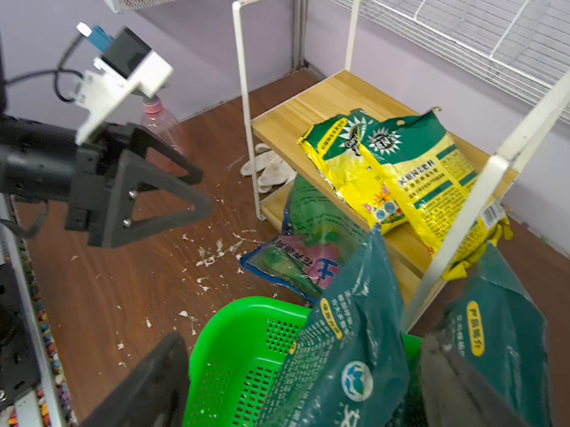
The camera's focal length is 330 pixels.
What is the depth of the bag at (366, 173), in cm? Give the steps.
True span ≈ 13.2 cm
Edges: (328, 119), (401, 223)
Span in pixels = √((401 - 328)² + (223 - 119)²) = 127 px
Distance = focal length × true span / span in pixels = 330 × 13.2 / 127 = 34.3 cm
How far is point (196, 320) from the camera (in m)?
0.48
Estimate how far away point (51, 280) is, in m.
0.51
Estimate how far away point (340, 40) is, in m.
0.80
